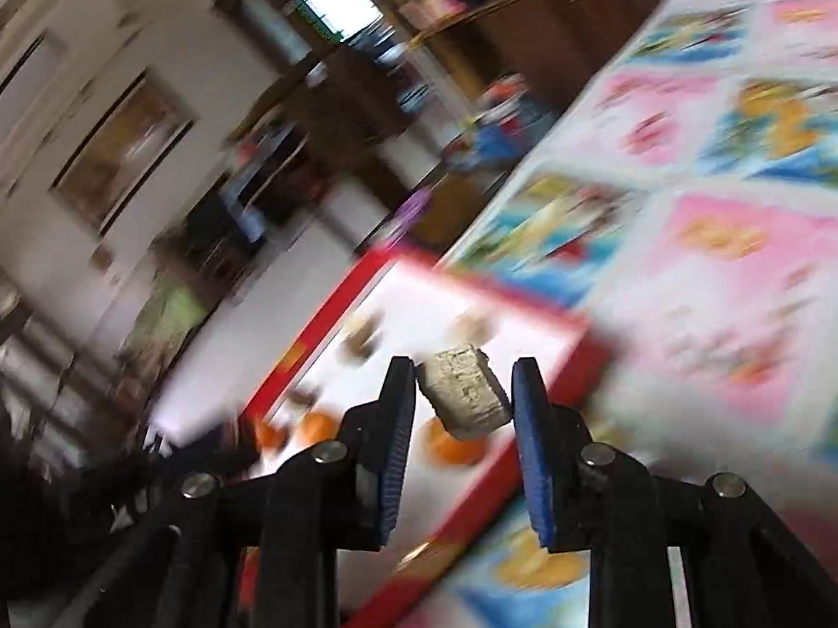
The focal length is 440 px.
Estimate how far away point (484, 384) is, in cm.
11.6
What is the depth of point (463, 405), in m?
0.116
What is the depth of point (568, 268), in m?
0.297
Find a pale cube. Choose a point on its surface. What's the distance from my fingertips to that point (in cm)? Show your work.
Where the fingertips would meet: pixel (463, 382), depth: about 12.9 cm
Pale cube: pixel (463, 392), depth: about 11.7 cm
Ahead = object depth - fingertip depth = 11.7 - 12.9 = -1.2 cm
Right of the fingertips: about 0.0 cm
Down from the fingertips: about -0.1 cm
Distance = sqrt(ahead^2 + right^2 + down^2) = sqrt((-1.2)^2 + 0.0^2 + (-0.1)^2) = 1.2 cm
